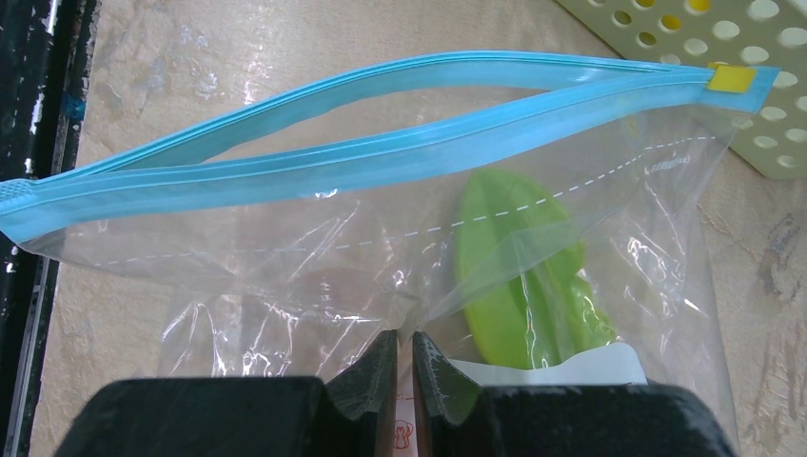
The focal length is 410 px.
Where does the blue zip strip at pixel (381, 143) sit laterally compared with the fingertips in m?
0.004 meters left.

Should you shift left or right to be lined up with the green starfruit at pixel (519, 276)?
Right.

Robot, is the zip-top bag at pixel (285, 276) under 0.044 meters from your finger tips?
No.

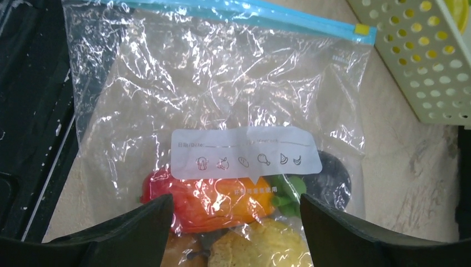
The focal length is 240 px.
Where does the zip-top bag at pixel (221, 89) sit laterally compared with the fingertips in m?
0.013 meters left.

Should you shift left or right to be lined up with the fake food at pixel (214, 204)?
Left.

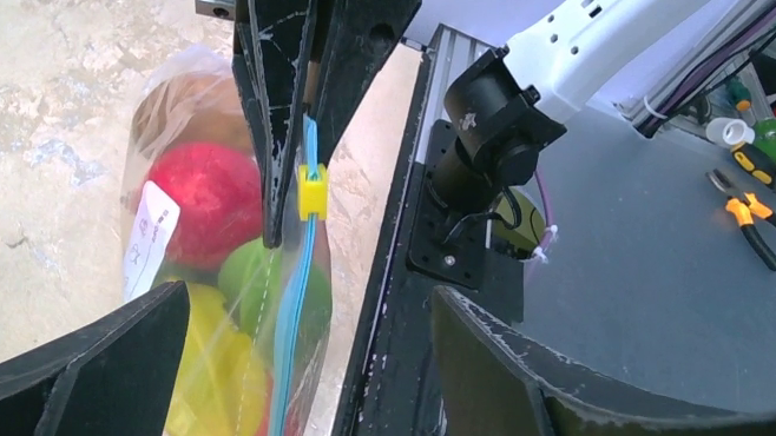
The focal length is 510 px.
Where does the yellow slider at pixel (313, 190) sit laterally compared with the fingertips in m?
0.001 meters right.

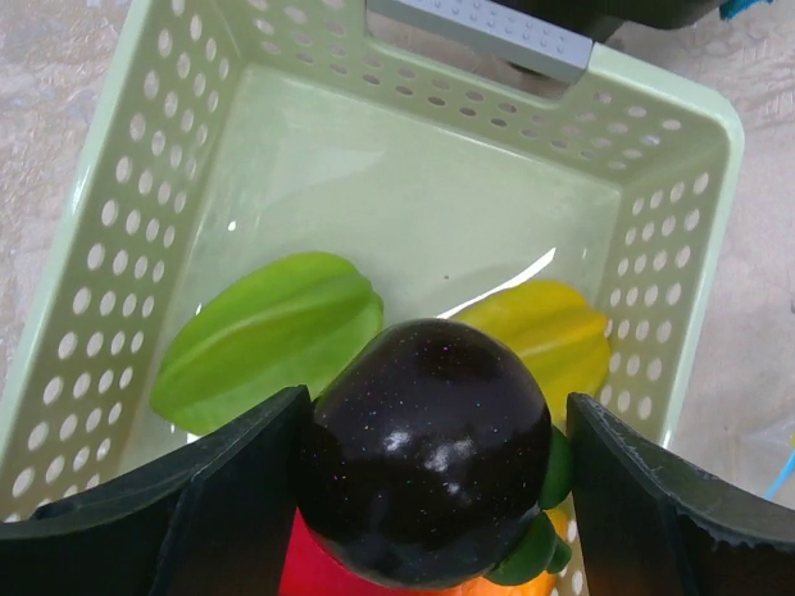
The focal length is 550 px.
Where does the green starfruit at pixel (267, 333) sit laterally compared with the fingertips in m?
0.065 meters left.

